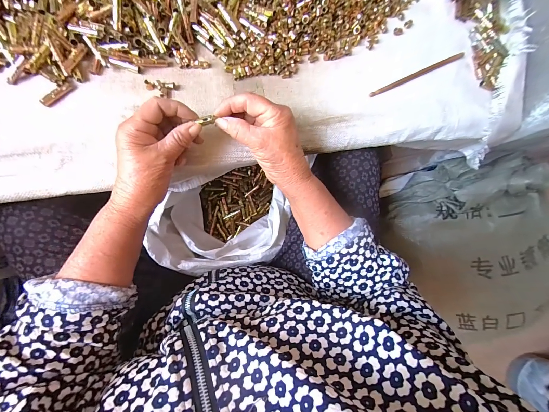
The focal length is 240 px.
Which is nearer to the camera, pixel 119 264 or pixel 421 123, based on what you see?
pixel 119 264

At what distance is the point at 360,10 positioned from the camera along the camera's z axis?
14.22 inches

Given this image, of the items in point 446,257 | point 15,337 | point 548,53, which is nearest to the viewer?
point 15,337

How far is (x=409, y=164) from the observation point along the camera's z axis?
651 millimetres

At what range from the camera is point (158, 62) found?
0.33 m

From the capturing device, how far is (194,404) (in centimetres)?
18.5

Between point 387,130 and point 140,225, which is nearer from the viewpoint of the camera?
point 140,225

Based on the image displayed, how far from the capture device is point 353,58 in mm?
370

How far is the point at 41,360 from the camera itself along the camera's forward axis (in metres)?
0.21

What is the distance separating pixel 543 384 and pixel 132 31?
1.89 meters

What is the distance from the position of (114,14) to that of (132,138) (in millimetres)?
187

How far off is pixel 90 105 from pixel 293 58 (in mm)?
282

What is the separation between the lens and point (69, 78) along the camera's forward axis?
0.31 metres

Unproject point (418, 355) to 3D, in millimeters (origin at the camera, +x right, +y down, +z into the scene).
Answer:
(110, 114, 184)

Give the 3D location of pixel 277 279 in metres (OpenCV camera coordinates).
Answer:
(0.004, 0.107, 0.355)

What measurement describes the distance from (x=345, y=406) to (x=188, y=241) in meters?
0.35

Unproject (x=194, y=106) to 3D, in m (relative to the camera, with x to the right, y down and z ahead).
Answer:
(-0.108, -0.135, 0.328)

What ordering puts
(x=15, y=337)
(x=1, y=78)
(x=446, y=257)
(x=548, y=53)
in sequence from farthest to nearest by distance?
(x=446, y=257)
(x=548, y=53)
(x=1, y=78)
(x=15, y=337)

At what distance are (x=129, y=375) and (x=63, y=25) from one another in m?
0.40

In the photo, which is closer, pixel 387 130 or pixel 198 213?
pixel 387 130

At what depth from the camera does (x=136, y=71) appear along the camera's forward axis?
324 mm

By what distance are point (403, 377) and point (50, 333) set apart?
307mm

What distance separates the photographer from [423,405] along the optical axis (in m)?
0.17
